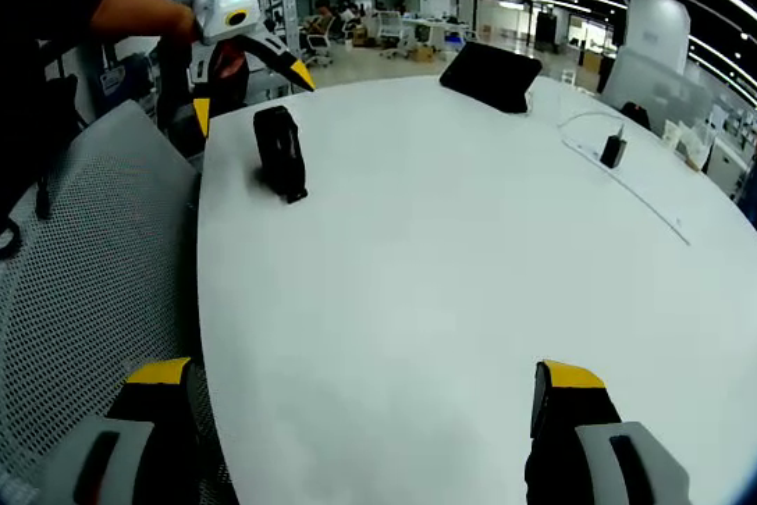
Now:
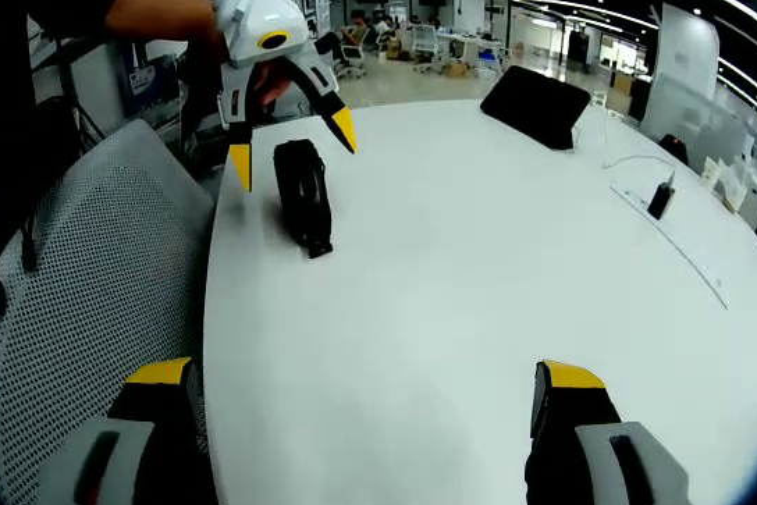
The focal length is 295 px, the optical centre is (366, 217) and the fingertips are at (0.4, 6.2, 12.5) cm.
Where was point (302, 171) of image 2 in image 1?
[279, 131]
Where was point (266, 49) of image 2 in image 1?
[231, 26]
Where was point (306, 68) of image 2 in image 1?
[262, 39]
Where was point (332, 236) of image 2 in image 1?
[306, 183]
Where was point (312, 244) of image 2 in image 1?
[289, 191]
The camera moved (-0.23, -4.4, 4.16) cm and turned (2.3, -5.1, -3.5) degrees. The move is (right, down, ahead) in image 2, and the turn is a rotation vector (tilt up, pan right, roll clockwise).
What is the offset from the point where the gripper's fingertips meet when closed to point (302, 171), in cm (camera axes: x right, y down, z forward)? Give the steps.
Match in image 1: (279, 131)
Lens distortion: too large to triangulate
Estimated depth ~ 27.7 cm
Right of the camera = (x - centre x) * depth / focal length = (302 - 366) * 27.7 / 295 = -6.0 cm
Down from the camera = (y - centre y) * depth / focal length = (171 - 217) * 27.7 / 295 = -4.3 cm
Offset = (right, down, depth) - fingertips = (-6.0, -4.3, 27.7) - (0.4, 6.2, 12.5) = (-6.4, -10.5, 15.2) cm
Between the fingers? no
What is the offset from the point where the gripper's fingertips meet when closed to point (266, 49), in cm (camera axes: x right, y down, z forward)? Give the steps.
Match in image 1: (231, 26)
Lens distortion: too large to triangulate
Estimated depth ~ 22.3 cm
Right of the camera ~ -9.0 cm
Down from the camera ~ -15.1 cm
Offset = (right, down, depth) - fingertips = (-9.0, -15.1, 22.3) - (0.4, 6.2, 12.5) = (-9.4, -21.3, 9.8) cm
Between the fingers? no
